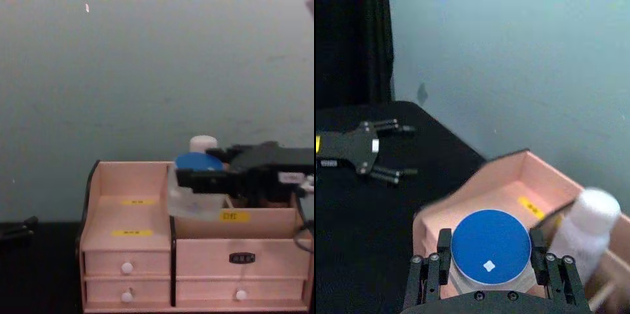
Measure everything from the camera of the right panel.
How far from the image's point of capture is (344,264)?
0.345 meters

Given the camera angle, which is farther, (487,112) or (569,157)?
(487,112)

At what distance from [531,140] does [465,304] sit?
1.384 ft

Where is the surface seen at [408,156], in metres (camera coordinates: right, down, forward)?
(-0.144, -0.001, 0.583)

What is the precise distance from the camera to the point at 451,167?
0.570 m

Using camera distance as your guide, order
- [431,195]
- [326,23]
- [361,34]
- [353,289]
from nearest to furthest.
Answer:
[353,289]
[431,195]
[326,23]
[361,34]

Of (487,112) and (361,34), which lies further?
(361,34)

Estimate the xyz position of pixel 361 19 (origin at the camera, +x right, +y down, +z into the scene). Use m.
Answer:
(-0.350, -0.428, 0.804)

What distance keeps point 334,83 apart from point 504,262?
89.7 centimetres

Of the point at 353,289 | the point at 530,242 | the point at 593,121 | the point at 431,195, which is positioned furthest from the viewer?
the point at 431,195

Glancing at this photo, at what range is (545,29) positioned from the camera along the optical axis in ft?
1.351

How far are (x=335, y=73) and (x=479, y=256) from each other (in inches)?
34.75

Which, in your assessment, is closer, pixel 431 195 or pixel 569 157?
pixel 569 157

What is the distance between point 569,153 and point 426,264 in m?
0.360

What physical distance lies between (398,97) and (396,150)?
43.3cm

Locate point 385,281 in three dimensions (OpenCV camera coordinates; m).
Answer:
(-0.112, 0.161, 0.332)

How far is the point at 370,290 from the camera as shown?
0.321 metres

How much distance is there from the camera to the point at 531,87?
46.5 centimetres

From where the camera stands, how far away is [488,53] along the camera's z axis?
0.530 metres

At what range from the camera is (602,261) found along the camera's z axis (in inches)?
10.22

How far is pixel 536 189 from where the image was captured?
1.265ft

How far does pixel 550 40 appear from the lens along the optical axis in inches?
16.15

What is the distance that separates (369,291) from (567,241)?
0.814ft
